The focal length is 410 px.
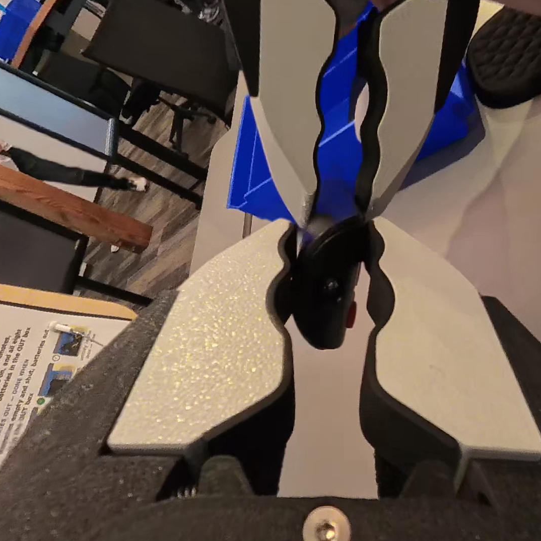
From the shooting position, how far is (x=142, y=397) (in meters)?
0.07

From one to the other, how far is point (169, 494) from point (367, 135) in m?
0.14

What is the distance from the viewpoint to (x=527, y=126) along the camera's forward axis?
0.33 m

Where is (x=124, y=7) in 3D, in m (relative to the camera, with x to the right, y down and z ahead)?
(-0.471, -0.890, 1.415)

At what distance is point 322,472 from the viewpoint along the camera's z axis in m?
0.39

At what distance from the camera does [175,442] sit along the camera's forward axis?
0.07 m

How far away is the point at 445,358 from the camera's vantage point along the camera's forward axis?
7.5 centimetres

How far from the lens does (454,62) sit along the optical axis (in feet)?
0.47

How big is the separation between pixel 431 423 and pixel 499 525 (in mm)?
17

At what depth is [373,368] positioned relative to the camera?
2.94 inches

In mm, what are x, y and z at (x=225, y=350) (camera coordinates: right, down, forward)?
(-7, 15, 82)

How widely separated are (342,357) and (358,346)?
0.02 meters

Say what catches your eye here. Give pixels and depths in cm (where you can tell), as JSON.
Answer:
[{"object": "black remote", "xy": [327, 293], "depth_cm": 12.3}, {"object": "bright blue bin", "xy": [267, 179]}]

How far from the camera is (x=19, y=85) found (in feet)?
3.23

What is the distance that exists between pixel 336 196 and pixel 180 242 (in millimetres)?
2761
